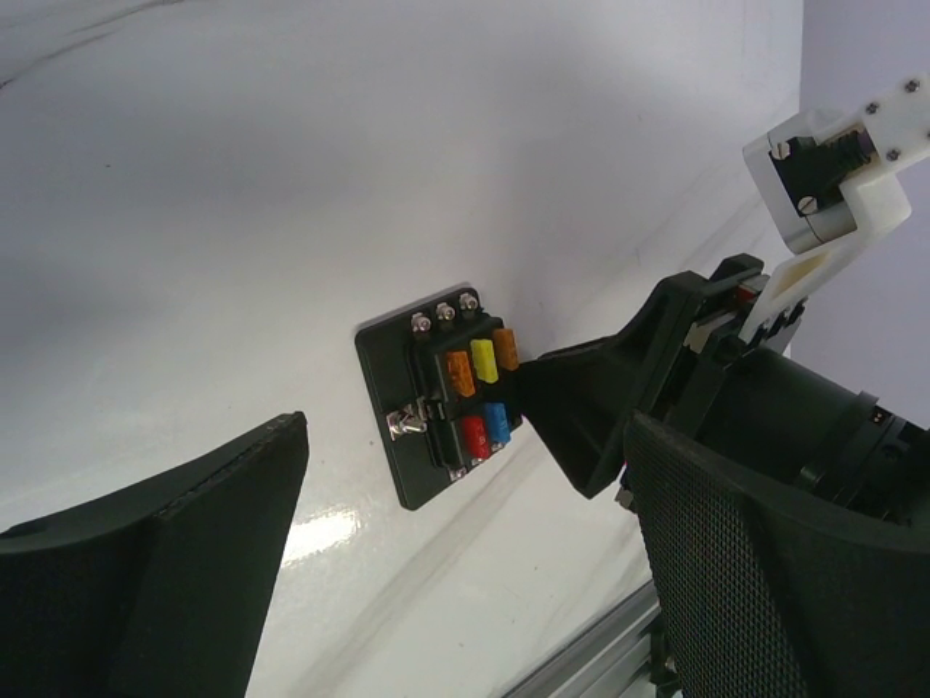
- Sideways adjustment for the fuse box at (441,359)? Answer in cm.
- Left 0.4cm.
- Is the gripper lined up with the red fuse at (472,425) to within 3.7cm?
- Nope.
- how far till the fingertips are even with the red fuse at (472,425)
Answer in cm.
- 4.8cm.
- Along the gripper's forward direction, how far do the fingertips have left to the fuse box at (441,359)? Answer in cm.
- 6.5cm.
